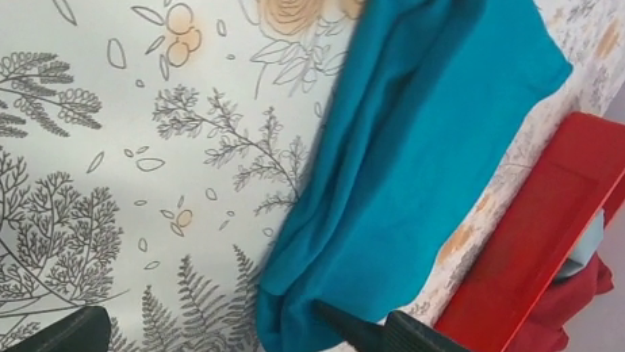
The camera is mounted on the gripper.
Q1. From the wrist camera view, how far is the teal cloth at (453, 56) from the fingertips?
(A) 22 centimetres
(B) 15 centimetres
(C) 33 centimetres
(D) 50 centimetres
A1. B

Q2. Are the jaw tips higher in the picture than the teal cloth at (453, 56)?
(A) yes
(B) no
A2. B

